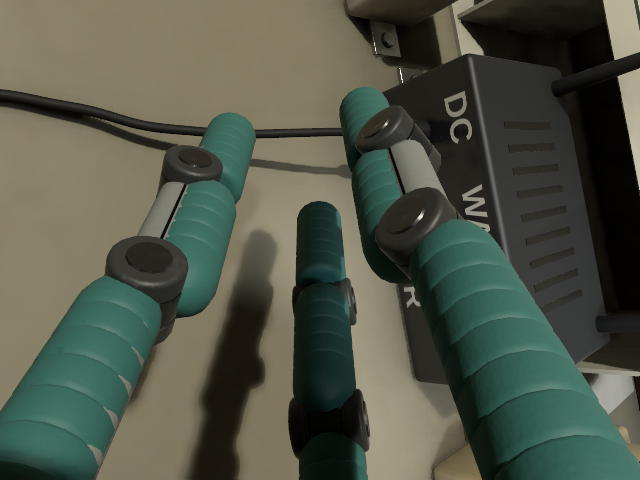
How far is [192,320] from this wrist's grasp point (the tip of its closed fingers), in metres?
0.095

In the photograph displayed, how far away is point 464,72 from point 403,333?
148 millimetres

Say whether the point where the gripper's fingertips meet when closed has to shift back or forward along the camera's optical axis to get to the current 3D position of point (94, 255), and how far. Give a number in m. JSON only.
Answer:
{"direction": "forward", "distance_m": 0.037}

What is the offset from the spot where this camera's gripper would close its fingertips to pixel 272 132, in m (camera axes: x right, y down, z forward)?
(-0.016, -0.027, 0.066)

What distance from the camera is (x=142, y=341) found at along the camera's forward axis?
3.49 inches

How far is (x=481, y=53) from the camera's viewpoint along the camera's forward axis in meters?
0.397

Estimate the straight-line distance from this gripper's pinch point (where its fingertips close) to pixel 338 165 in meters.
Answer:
0.128

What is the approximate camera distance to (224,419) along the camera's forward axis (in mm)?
229

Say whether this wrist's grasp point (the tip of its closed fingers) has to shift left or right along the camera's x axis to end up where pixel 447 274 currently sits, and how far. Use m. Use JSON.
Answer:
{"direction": "right", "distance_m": 0.024}

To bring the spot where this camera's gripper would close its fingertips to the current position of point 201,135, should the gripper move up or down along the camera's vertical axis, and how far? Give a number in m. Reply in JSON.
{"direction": "up", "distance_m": 0.023}

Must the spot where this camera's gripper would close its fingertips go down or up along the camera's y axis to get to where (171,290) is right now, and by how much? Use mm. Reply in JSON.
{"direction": "down", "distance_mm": 30}

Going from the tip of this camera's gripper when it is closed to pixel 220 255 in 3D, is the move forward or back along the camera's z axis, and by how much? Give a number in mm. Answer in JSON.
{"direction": "back", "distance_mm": 52}

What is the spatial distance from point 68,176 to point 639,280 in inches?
19.57

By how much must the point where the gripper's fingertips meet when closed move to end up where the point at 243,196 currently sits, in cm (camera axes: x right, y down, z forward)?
(-3.2, 0.0, 8.3)

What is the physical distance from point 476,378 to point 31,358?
173 mm

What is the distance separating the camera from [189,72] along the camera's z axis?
23.9cm

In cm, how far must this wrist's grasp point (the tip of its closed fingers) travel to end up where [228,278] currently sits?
9.0

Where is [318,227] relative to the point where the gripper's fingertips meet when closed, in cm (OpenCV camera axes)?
(0.4, 1.6, 0.7)

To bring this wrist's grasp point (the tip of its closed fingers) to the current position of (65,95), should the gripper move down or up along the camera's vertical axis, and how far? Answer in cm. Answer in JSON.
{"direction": "up", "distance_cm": 3.5}

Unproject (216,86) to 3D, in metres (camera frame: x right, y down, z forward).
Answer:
(-0.049, -0.072, 0.247)
